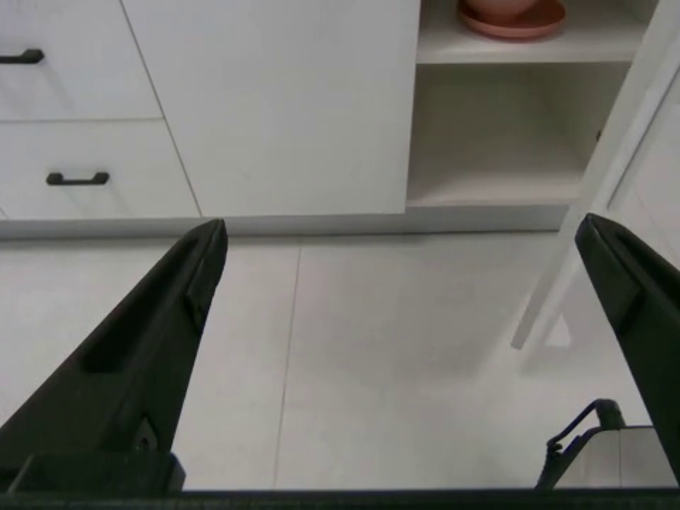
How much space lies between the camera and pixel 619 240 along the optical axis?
4.32 inches

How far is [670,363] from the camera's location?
0.280 feet

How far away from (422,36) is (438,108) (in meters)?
0.315

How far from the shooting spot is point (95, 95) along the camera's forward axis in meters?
0.713

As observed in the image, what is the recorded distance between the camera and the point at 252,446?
0.701 m

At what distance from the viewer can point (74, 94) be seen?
2.342 ft

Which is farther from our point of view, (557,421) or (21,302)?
(21,302)

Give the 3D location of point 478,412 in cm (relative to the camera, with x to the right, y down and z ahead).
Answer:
(21.8, 24.9, 71.0)

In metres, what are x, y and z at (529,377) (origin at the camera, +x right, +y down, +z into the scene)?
(0.313, 0.203, 0.740)

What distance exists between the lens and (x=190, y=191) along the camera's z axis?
0.840 metres

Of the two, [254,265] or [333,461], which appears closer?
[333,461]

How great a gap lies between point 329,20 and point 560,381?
2.130ft

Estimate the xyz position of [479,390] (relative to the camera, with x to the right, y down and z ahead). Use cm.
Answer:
(22.7, 22.0, 73.3)

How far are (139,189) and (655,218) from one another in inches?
42.23

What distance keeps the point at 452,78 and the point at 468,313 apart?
55.9 centimetres

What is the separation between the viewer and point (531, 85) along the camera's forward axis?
1.019 metres

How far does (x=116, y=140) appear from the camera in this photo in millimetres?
769

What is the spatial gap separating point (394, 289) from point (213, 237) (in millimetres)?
760

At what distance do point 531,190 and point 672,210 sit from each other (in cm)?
45.4

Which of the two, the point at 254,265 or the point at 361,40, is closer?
the point at 361,40

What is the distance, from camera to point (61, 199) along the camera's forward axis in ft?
2.860
